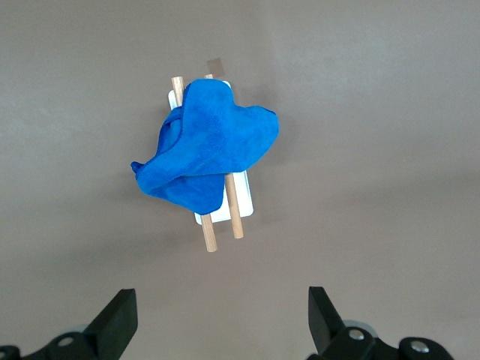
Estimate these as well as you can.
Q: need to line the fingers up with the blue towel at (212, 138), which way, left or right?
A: Left.
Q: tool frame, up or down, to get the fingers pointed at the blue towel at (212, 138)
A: Up.
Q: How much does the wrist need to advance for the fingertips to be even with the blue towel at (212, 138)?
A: 7.0 inches.
